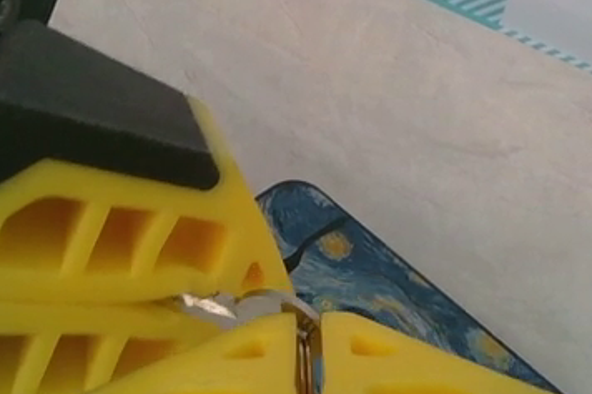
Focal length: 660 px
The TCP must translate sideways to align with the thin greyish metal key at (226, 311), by 0.5 in to the left.
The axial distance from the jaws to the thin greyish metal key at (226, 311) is 0.3 in.
